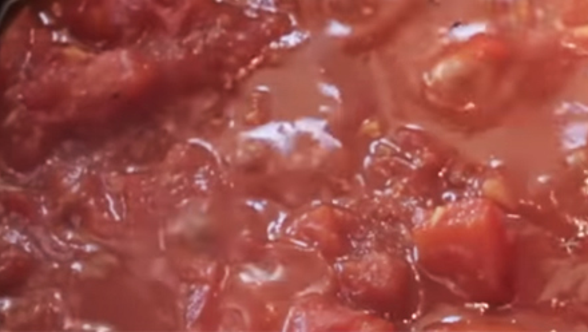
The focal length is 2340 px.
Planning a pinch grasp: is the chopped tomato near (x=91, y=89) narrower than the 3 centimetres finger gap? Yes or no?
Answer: Yes.
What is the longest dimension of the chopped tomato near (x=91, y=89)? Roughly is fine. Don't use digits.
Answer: Three centimetres.
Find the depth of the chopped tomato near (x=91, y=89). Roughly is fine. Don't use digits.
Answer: Fifty-seven centimetres.
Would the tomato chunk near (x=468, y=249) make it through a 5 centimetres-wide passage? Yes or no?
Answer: Yes.
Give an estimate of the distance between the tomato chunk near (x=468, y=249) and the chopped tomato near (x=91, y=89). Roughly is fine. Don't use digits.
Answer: Ten centimetres.
